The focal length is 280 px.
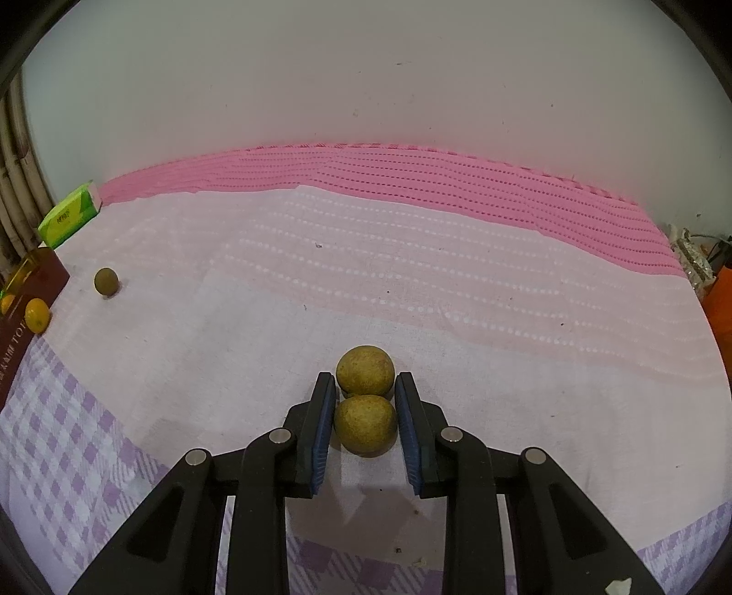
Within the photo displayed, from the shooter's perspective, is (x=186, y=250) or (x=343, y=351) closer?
(x=343, y=351)

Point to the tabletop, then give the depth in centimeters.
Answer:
(411, 284), 16.9 centimeters

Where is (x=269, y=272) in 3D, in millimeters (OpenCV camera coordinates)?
(-61, -25, 175)

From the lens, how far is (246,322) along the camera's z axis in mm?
150

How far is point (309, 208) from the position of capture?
0.729ft

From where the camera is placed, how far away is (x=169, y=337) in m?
0.14

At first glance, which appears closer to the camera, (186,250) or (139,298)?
(139,298)

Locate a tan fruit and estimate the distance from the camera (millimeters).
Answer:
(364, 424), 96 millimeters

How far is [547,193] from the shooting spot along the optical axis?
25.5cm

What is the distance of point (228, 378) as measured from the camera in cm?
12.7

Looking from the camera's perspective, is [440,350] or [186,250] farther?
[186,250]

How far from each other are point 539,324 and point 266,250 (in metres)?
0.19

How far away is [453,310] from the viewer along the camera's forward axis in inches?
6.16

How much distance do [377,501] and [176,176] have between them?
0.47 meters

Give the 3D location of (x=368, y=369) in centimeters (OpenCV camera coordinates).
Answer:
(0.2, 2.3, 10.8)

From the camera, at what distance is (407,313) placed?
0.15 meters

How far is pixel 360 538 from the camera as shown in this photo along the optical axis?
0.273 feet

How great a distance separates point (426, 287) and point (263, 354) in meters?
0.10

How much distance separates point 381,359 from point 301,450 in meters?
0.05
